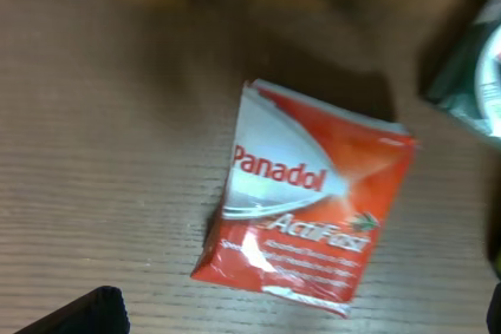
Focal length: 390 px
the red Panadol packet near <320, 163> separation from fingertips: 6.4 cm.
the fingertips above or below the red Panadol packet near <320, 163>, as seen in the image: Below.
